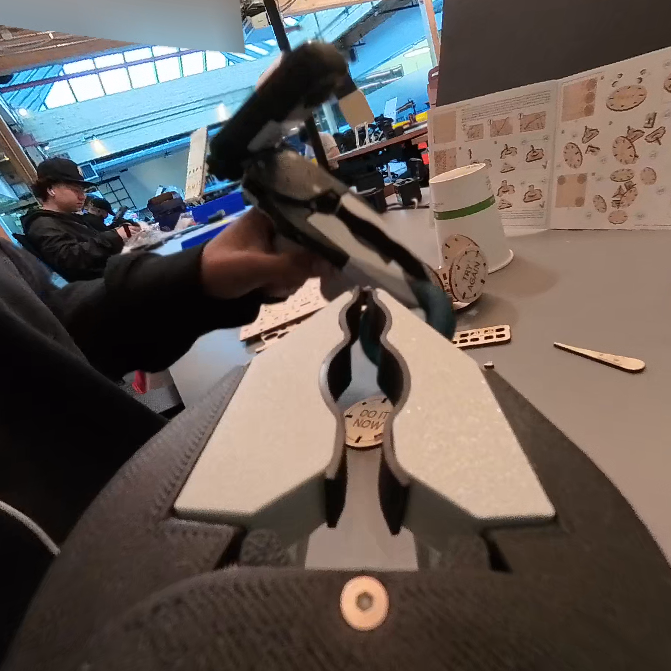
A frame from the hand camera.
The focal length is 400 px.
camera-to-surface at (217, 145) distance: 29.2 cm
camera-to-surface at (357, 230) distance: 31.7 cm
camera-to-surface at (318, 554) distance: 21.1 cm
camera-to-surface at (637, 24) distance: 38.3 cm
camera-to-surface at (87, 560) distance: 6.2 cm
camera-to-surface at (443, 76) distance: 60.6 cm
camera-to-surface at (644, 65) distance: 36.5 cm
